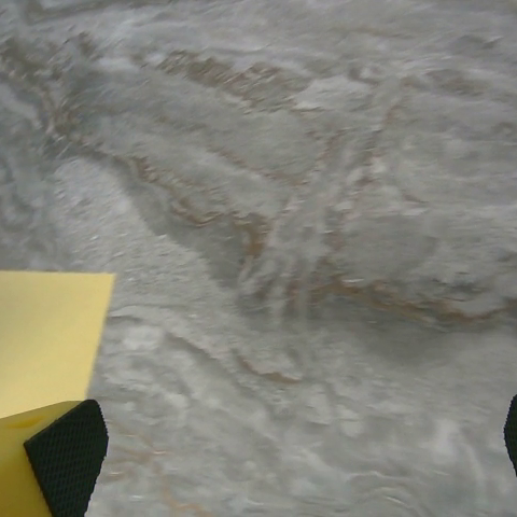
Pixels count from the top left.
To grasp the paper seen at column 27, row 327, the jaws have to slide left.
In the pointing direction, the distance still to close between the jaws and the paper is 14.1 cm.
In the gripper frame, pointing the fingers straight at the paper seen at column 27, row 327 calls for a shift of 16.6 cm left and 7.3 cm down.
